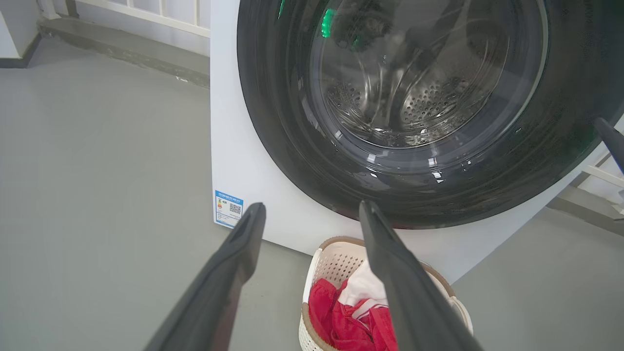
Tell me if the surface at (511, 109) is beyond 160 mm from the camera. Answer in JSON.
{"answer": true}
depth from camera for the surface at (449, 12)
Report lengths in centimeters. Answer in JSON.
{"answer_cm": 29.3}
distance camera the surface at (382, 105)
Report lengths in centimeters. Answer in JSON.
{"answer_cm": 38.2}
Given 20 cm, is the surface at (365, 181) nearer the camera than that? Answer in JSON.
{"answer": false}
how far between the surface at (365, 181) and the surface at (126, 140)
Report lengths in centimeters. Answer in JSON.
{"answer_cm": 70.7}
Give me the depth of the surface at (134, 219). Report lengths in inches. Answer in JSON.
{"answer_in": 20.7}
